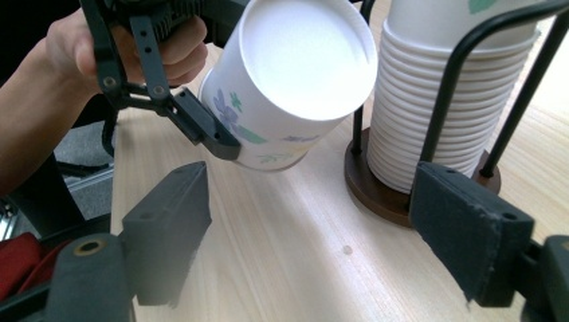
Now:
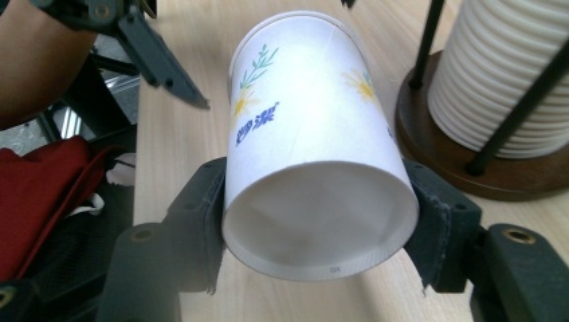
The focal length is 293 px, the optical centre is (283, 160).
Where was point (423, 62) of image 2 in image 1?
[358, 135]
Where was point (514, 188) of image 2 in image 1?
hidden
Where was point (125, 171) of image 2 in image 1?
hidden
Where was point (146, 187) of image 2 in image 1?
hidden
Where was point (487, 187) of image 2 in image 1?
hidden
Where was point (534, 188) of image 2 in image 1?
hidden
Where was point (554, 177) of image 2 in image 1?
hidden
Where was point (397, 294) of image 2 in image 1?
out of view
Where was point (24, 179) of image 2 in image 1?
out of view
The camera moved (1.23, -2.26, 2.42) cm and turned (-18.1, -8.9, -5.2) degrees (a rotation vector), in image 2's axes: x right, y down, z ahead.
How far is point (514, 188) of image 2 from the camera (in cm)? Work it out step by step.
Match in image 1: hidden, so can't triangulate
Estimated depth ≈ 14.3 cm
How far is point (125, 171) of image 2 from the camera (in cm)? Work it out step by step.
Match in image 1: hidden, so can't triangulate
Estimated depth ≈ 29.3 cm
